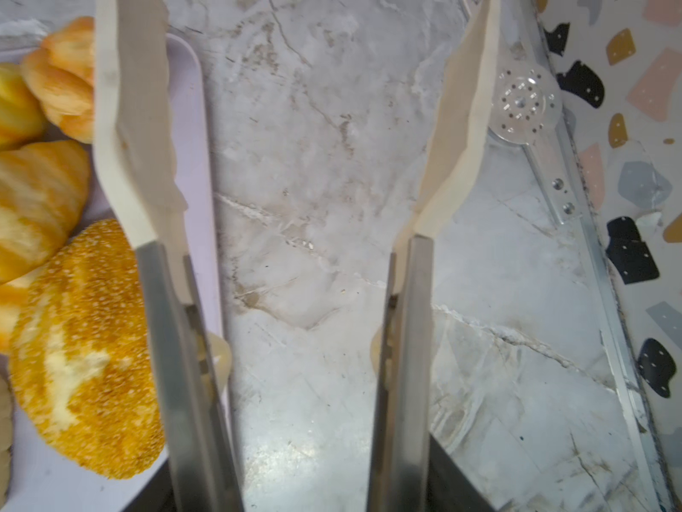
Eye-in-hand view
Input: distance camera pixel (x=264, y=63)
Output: The depth is 0.239 m.
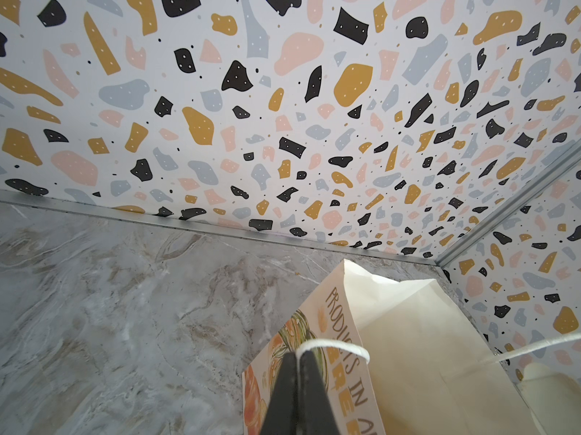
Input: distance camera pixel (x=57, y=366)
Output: The depth is 0.282 m.
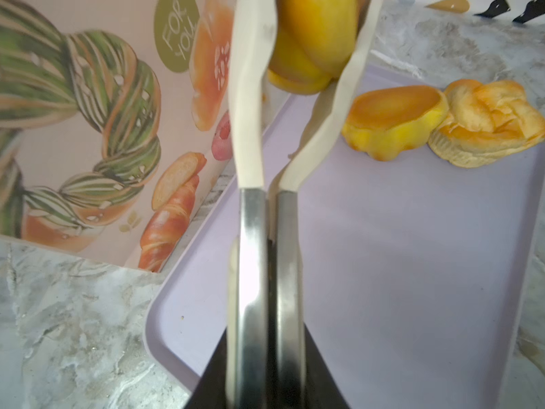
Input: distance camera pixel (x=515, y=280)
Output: The depth is 0.205 m.
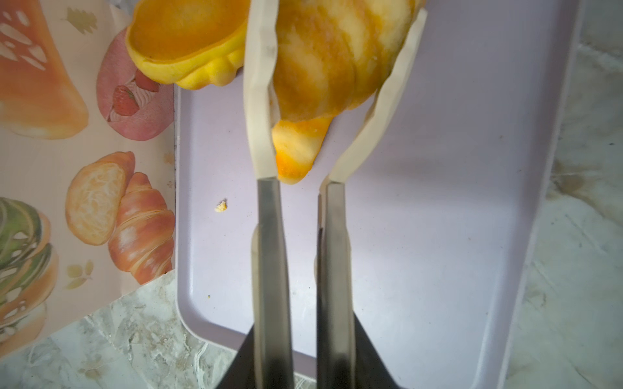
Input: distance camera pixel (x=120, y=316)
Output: The depth is 0.261 m.
